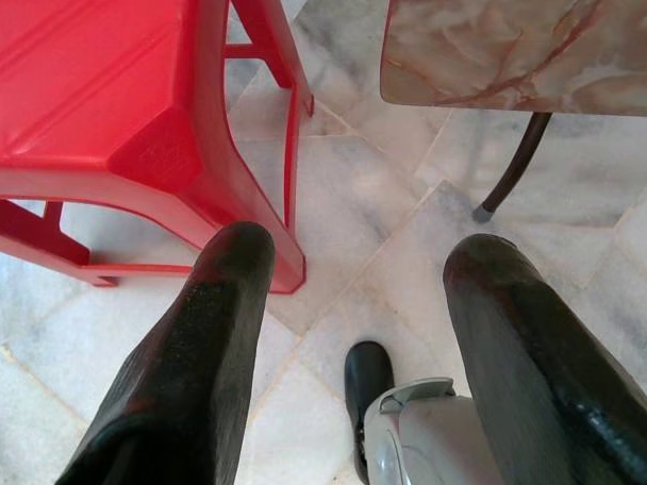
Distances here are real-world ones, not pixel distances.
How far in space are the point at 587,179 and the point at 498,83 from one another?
1.249 ft

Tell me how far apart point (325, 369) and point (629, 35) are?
53.0 cm

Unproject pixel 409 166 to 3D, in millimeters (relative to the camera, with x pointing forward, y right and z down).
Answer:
(694, 139, -124)

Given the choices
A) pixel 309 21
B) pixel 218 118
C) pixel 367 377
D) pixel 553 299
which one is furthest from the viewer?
pixel 309 21

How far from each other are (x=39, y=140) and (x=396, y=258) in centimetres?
51.6

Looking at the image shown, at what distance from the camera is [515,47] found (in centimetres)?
35.8

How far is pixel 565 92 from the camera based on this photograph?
414mm

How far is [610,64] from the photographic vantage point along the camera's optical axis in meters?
0.37

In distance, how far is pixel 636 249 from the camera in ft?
2.17

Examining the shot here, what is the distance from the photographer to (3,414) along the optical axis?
65.0 centimetres

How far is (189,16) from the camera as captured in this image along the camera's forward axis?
254mm

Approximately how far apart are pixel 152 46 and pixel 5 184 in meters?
0.12

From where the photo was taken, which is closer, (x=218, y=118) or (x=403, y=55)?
(x=218, y=118)

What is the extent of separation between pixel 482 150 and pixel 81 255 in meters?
0.61

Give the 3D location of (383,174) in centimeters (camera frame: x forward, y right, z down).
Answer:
(69.3, 9.7, -11.0)

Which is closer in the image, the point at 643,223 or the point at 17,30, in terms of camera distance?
the point at 17,30

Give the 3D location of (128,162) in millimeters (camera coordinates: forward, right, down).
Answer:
(239, -110, -45)

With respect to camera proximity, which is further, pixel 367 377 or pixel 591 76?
pixel 367 377

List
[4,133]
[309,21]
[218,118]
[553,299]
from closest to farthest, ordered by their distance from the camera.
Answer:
[553,299] → [4,133] → [218,118] → [309,21]

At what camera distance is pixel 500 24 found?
1.093 feet

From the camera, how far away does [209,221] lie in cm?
32.4

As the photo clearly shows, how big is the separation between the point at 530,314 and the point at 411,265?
605 mm

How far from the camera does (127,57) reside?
9.50 inches
